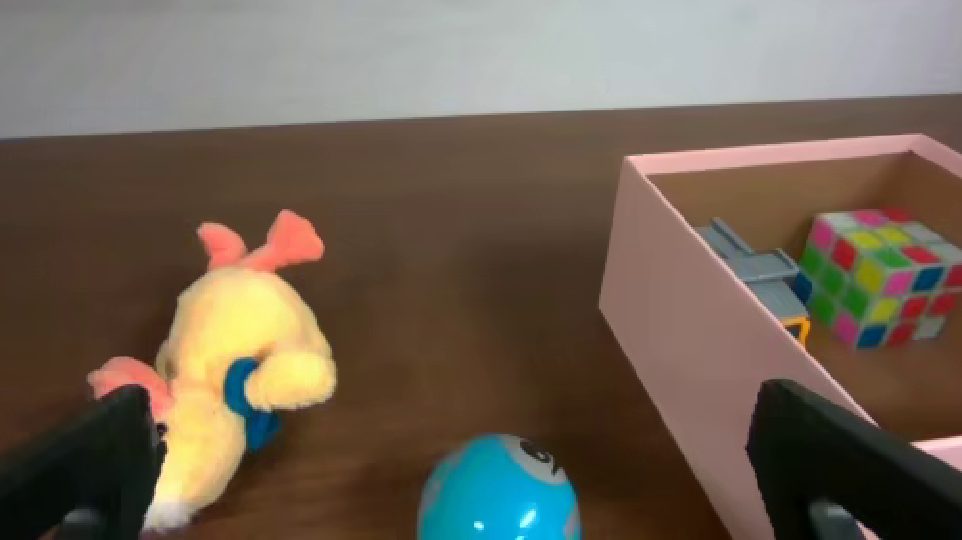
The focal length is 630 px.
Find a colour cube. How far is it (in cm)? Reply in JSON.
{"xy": [884, 277], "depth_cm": 32.8}
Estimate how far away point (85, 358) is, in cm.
33.9
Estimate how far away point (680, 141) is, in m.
0.590
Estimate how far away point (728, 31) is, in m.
0.637
